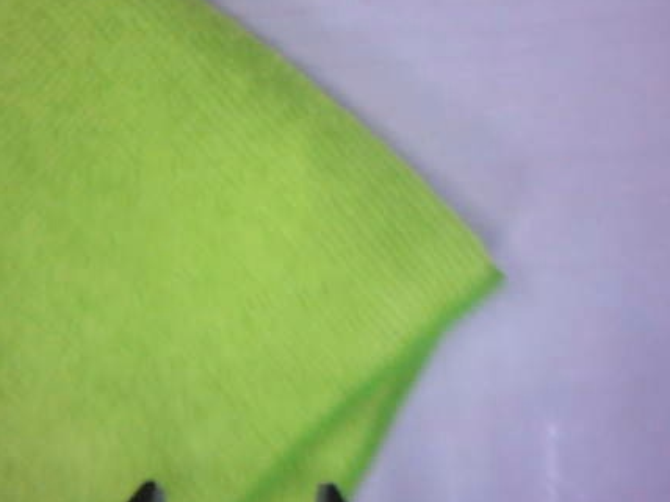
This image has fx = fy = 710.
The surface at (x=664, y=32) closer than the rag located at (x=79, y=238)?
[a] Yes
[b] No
[b] No
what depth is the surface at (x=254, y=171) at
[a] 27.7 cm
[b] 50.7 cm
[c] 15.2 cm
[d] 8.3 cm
[c] 15.2 cm
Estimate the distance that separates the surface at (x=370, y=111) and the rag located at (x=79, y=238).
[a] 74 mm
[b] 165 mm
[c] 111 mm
[a] 74 mm
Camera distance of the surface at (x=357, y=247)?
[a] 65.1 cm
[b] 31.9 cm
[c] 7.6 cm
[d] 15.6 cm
[d] 15.6 cm
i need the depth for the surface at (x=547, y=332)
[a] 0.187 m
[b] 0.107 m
[a] 0.187 m
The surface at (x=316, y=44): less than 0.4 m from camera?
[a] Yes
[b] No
[a] Yes
